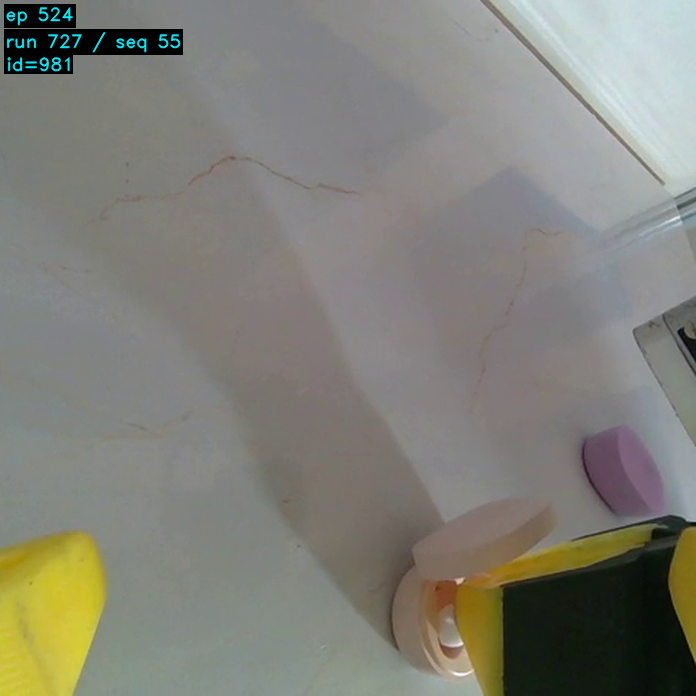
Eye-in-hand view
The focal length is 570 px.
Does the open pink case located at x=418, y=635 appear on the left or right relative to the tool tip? Right.
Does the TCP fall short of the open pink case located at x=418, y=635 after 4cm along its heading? Yep.
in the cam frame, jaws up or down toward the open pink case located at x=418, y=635 Down.
